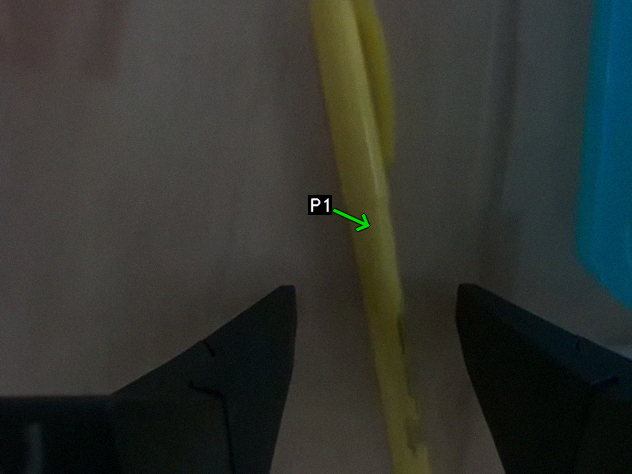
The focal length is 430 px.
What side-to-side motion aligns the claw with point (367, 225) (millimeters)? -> 5 millimetres left
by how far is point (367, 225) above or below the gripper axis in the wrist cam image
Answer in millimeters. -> 22 millimetres up
